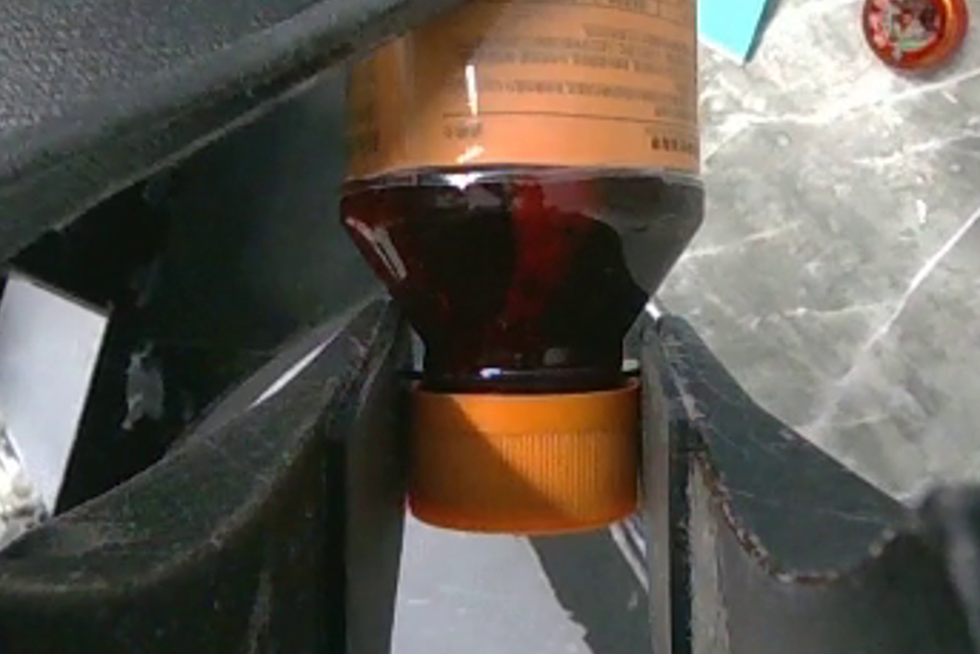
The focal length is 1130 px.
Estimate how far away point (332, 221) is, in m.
0.198
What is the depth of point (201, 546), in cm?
6.9
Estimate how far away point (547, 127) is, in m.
0.119
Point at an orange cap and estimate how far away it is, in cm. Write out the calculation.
Pixel: (504, 461)
Endpoints: (522, 395), (526, 532)
Apparent span = √((526 - 522)² + (532 - 395)²) = 137 px
Physical span ≈ 1.6 cm
Distance = focal length × physical span / apparent span = 1130 × 1.6 / 137 = 13.2 cm
